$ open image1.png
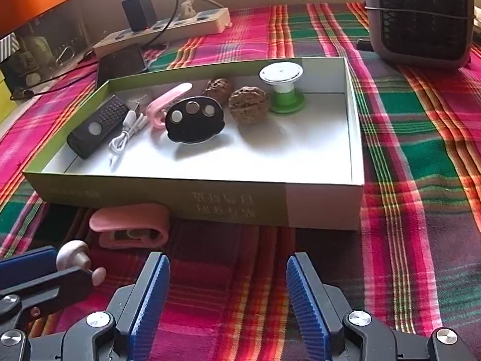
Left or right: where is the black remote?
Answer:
Left
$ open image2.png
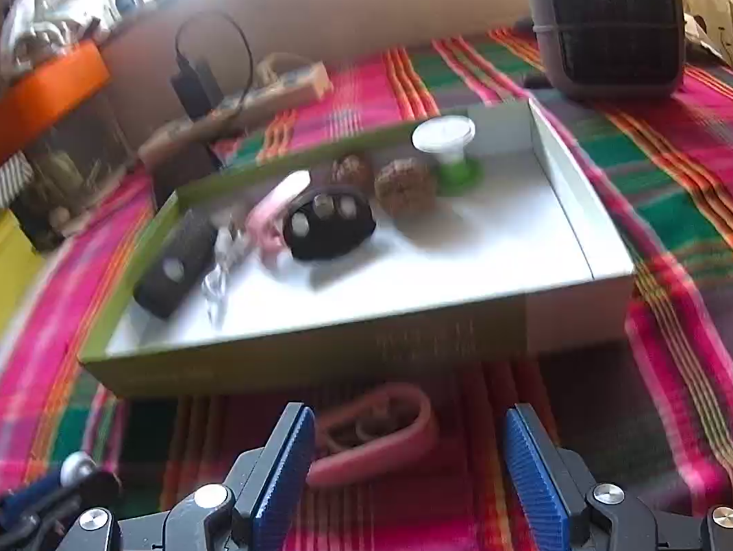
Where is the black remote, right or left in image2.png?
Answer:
Left
